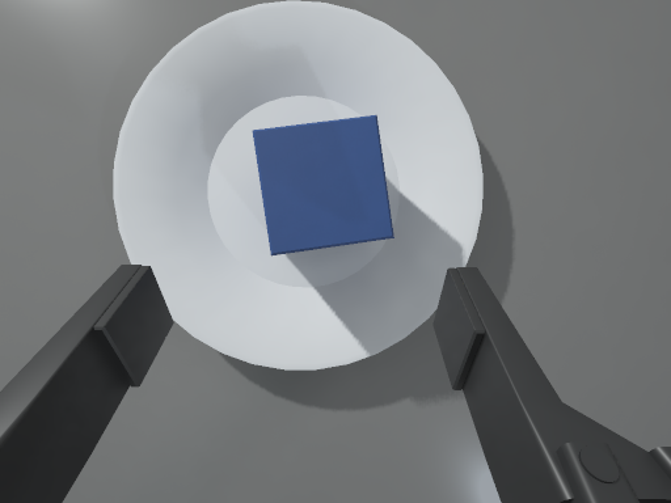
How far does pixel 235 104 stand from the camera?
0.166 metres

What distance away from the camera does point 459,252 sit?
0.537ft

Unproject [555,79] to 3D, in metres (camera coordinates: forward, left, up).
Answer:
(0.183, -0.123, 0.096)

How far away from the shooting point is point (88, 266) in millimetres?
170

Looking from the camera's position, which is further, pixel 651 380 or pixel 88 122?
pixel 651 380

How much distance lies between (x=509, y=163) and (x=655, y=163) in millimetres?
87

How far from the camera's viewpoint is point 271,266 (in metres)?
0.172

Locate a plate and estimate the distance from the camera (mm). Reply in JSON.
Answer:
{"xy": [216, 195], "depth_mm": 169}

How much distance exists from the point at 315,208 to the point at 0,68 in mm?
184

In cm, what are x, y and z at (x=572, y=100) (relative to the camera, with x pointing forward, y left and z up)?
(18.4, -13.3, 8.5)

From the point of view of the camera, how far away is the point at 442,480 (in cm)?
18.3

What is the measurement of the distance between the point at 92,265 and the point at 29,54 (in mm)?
111

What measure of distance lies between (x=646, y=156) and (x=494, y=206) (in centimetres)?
9.4

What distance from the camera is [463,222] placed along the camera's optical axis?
16.4cm

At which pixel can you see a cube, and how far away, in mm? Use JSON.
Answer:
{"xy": [323, 184], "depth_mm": 125}

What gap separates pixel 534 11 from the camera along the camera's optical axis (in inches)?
7.15

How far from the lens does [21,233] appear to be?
168 millimetres
